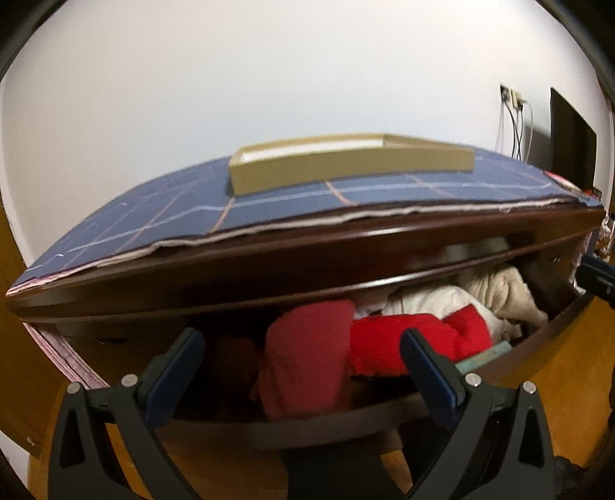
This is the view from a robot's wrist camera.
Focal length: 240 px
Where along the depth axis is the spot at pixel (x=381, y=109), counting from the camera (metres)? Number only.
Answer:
0.561
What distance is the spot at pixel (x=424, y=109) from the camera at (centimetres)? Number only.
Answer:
55.7
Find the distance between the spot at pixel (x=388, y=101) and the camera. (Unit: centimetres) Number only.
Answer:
54.7
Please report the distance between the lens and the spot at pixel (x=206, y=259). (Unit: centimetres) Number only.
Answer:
16.7
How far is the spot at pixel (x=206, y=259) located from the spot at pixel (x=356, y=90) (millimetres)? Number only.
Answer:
642
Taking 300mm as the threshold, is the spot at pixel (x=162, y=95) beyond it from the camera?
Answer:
yes
